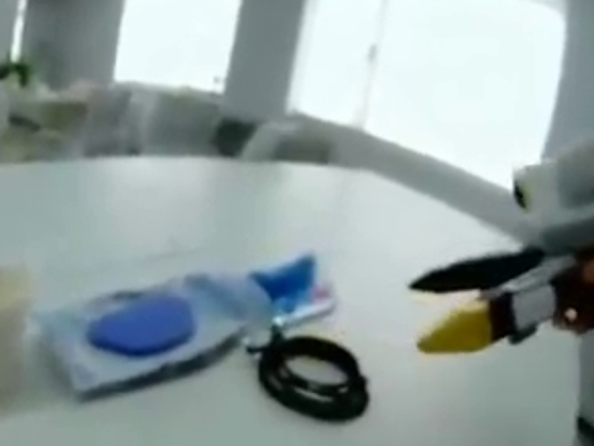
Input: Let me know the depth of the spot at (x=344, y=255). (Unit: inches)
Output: 30.4 in
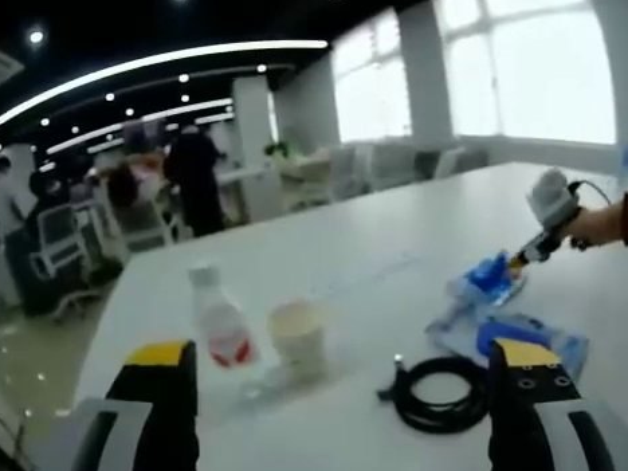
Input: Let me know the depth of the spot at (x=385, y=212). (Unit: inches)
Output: 37.0 in
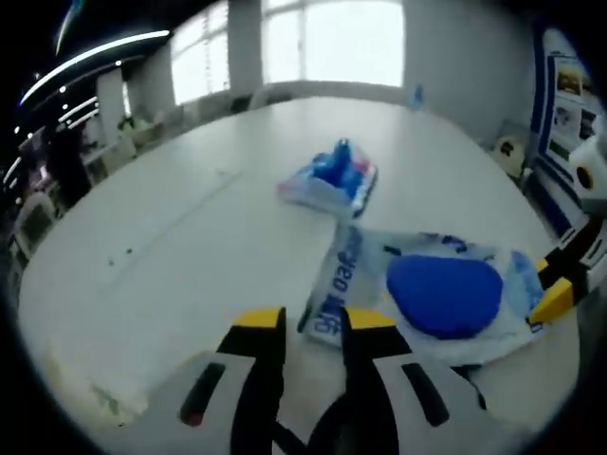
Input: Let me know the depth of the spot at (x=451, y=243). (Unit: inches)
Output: 6.4 in
